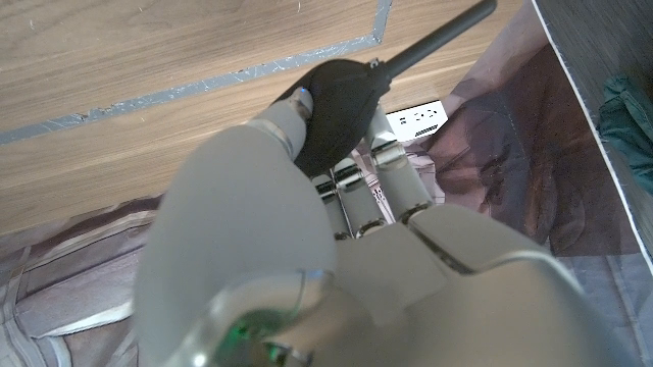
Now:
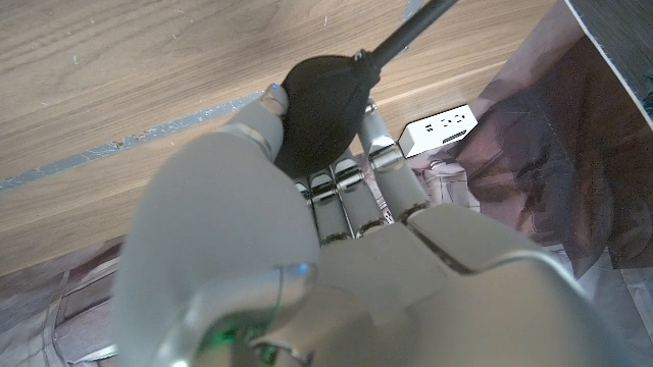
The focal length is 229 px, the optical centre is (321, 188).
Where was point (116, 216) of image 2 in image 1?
[83, 191]
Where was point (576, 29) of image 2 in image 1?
[542, 36]
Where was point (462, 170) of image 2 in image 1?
[431, 163]
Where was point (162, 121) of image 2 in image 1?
[131, 96]
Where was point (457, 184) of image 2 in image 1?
[426, 175]
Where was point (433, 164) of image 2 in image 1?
[405, 156]
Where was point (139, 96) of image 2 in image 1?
[104, 68]
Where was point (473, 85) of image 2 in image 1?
[446, 82]
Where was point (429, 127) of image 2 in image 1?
[402, 120]
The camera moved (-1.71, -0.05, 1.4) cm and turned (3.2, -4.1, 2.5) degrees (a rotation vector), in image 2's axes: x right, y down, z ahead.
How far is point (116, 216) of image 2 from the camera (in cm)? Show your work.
Same point in image 1: (83, 191)
Lens distortion: small
Without the rotation = (83, 191) rotated by (-3.2, 4.1, -2.5) degrees = (115, 213)
Parallax in y = 213 − 216 = -3 px, too small to triangulate
Depth by eye ≈ 45.0 cm
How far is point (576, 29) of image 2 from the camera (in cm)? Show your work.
Same point in image 1: (542, 36)
Lens distortion: small, but non-square pixels can throw off triangulation
Depth by eye ≈ 47.8 cm
